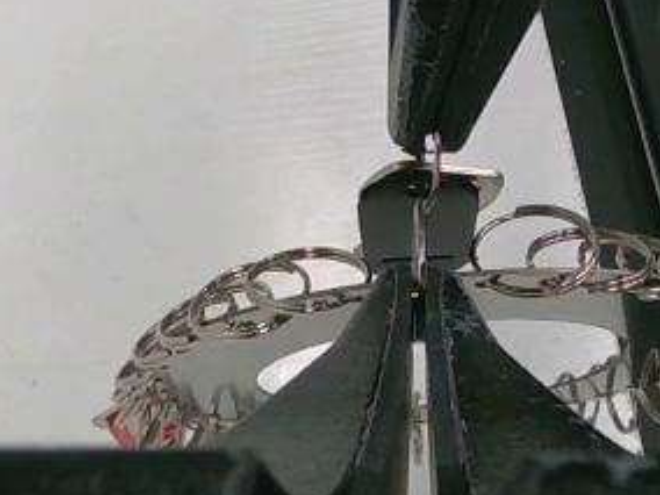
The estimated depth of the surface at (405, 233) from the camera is 165 millimetres.
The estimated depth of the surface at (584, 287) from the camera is 161 millimetres.
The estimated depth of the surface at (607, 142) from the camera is 385 millimetres.
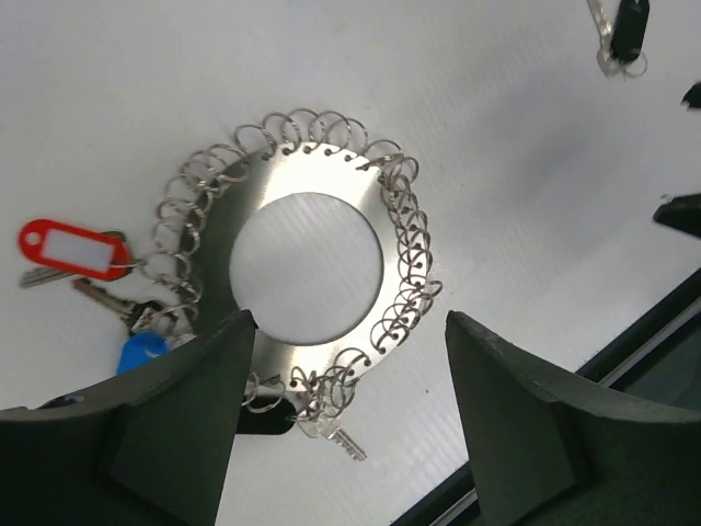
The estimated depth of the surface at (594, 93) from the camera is 276 millimetres.
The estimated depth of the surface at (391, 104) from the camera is 241 millimetres.
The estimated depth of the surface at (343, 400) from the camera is 252 millimetres.
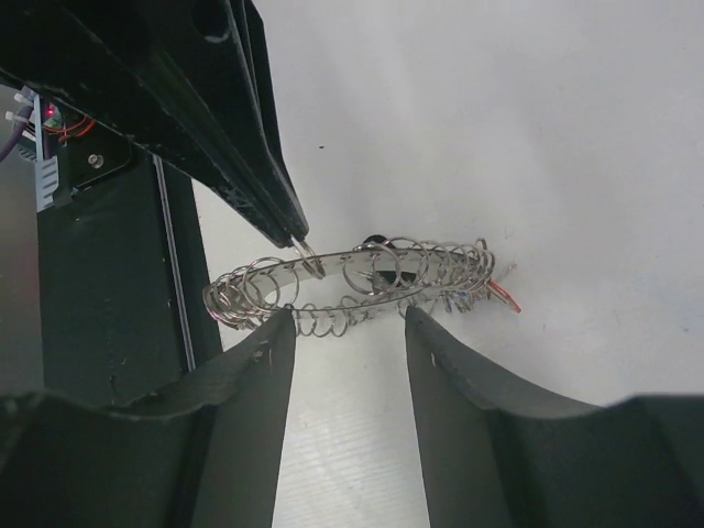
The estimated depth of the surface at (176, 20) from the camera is 87 millimetres.
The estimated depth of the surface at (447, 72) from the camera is 338 millimetres.
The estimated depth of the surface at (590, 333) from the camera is 266 millimetres.
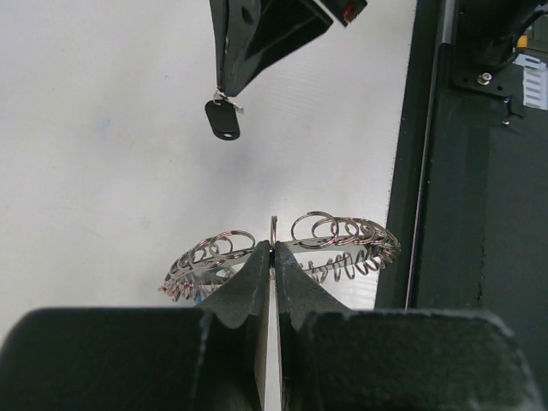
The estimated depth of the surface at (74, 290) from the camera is 296 millimetres.
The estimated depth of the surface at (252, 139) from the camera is 347 millimetres.
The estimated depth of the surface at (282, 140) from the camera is 349 millimetres.
